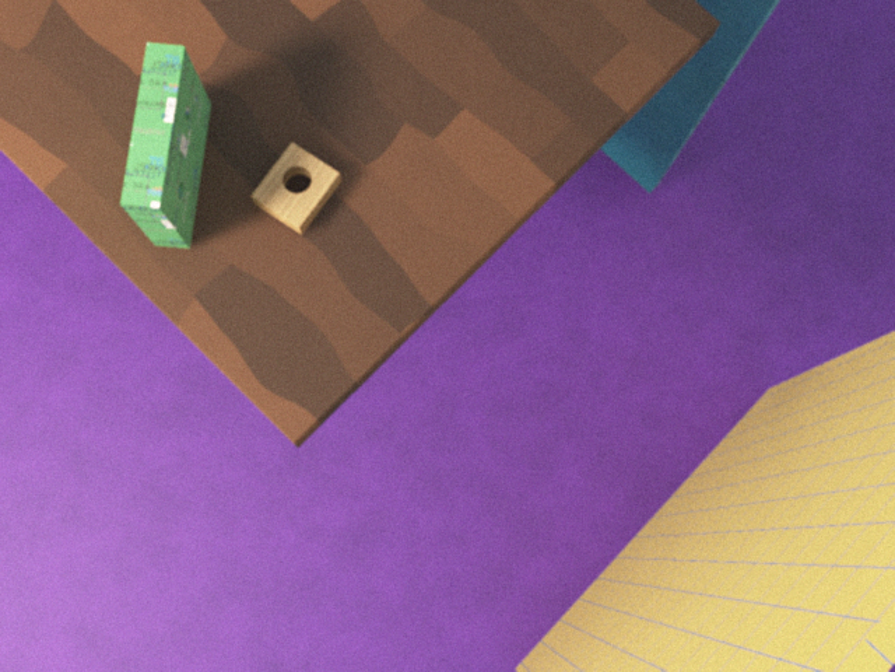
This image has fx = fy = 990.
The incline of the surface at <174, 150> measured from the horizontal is 88 degrees.
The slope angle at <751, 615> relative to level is 90 degrees.
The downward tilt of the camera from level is 78 degrees.
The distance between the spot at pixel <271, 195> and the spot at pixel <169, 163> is 103 millimeters.
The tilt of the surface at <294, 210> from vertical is 90 degrees.
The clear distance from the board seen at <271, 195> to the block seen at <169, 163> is 50 millimeters.
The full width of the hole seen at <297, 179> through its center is 25 millimeters.
